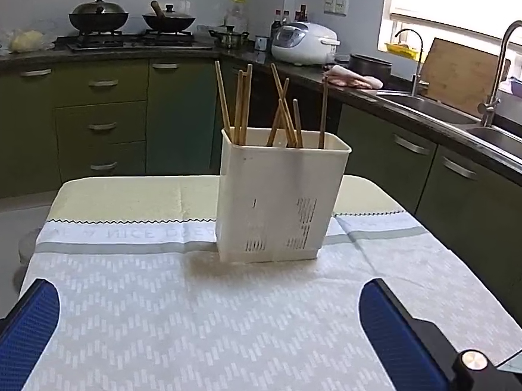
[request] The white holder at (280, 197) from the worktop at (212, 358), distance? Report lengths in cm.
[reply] Around 18.9 centimeters.
